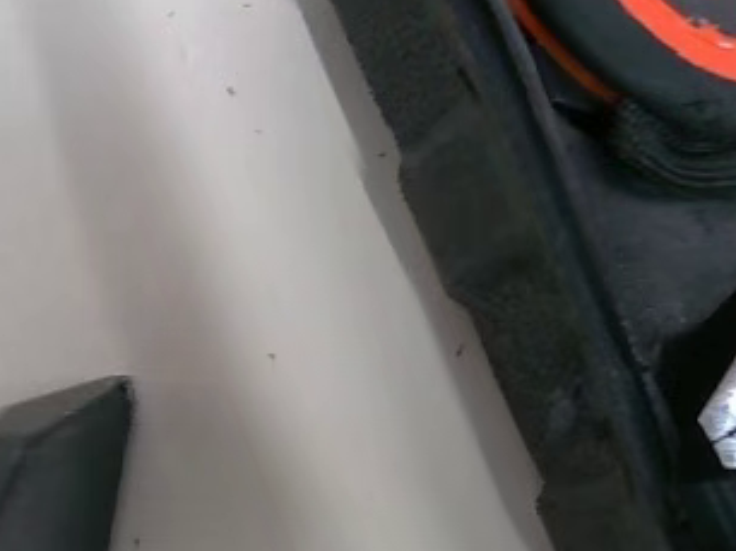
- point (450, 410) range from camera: 117 mm.
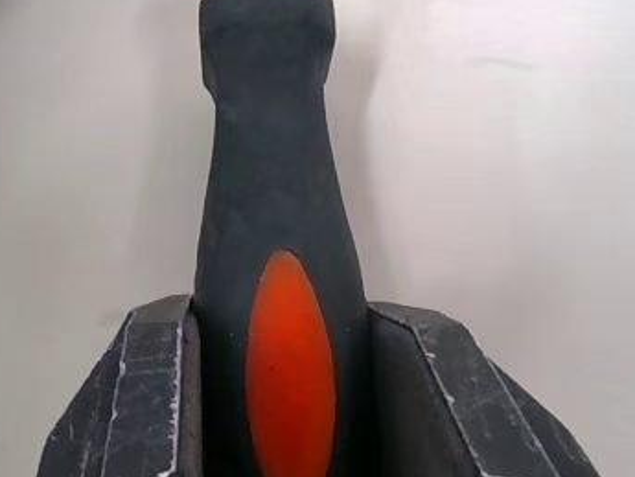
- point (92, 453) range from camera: 60 mm.
